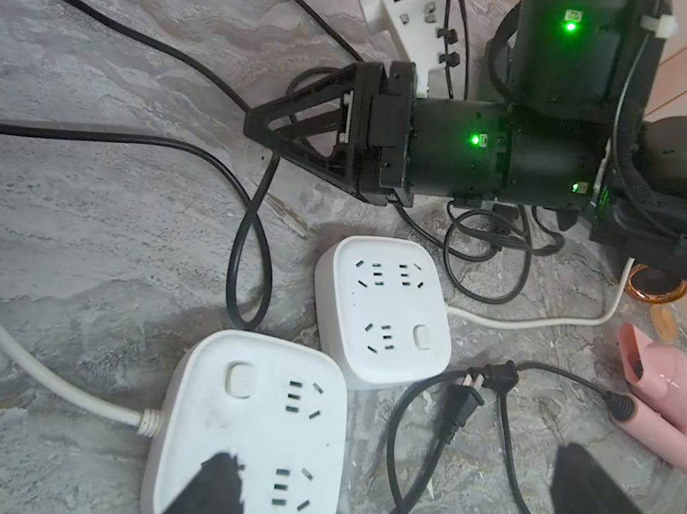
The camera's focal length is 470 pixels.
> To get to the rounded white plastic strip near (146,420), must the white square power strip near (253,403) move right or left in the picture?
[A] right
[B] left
[B] left
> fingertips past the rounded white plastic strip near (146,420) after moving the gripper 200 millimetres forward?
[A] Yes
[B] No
[A] Yes
